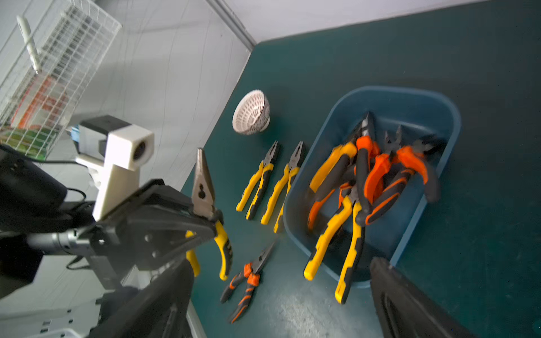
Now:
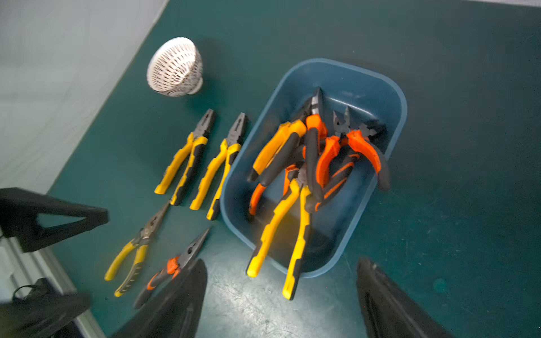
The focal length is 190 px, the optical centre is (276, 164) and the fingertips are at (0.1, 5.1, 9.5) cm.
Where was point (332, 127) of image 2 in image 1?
[383, 146]
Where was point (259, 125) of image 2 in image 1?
[313, 150]
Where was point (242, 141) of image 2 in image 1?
[300, 165]
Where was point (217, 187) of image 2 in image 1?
[281, 205]
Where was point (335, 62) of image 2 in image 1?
[381, 87]
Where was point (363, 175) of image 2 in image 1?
[421, 191]
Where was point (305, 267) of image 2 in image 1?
[357, 278]
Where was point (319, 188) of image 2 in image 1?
[367, 202]
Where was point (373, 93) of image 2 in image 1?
[425, 110]
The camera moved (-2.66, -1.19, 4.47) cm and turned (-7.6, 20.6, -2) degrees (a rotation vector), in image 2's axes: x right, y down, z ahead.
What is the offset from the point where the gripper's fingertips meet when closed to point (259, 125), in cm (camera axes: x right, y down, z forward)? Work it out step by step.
Same point in image 1: (313, 150)
Lens distortion: small
Corrected for the turn = (313, 150) rotated by (7.6, -20.6, 2) degrees = (245, 124)
Disparity in x = 245 - 259 = -14 px
Pixels from centre = 245 - 276 = -31 px
Depth = (focal length * move right - pixels from centre * move ahead) / disparity = (190 * (-2.66) - (-31) * 4.47) / (-14) = (-505.4 - (-138.57)) / (-14) = -366.83 / (-14) = 26.2 cm
Right of the camera ≈ -2.3 cm
Down from the camera ≈ -5.0 cm
Offset = (right, down, depth) - fingertips = (-2.3, -5.0, 26.2) - (0.1, 5.1, 9.5) = (-2.4, -10.1, 16.7) cm
Between the fingers? no
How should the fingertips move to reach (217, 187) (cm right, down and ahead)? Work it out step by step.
Same point in image 1: (281, 205)
Lens distortion: small
Corrected for the turn = (281, 205) rotated by (7.6, -20.6, 2) degrees = (210, 179)
Disparity in y = 179 - 187 = -8 px, too small to triangulate
Depth ≈ 33.8 cm
Right of the camera ≈ -10.5 cm
Down from the camera ≈ 3.8 cm
Offset = (right, down, depth) - fingertips = (-10.5, 3.8, 33.8) - (0.1, 5.1, 9.5) = (-10.6, -1.3, 24.3) cm
Between the fingers? no
